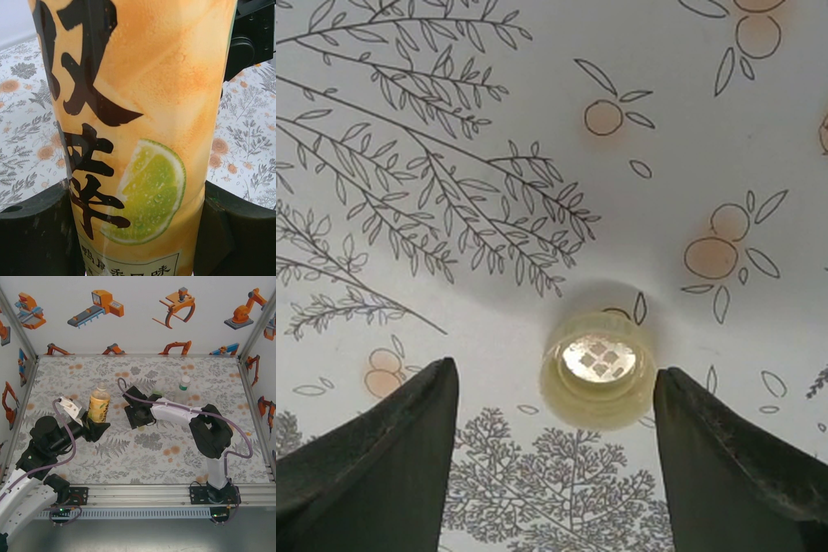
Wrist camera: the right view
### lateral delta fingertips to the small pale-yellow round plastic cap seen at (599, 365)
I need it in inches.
The lateral shift required before the jaws line up with the small pale-yellow round plastic cap seen at (599, 365) is 0.4 in right.

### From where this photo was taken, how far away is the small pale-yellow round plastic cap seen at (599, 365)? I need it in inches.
The camera is separated from the small pale-yellow round plastic cap seen at (599, 365) by 6.6 in.

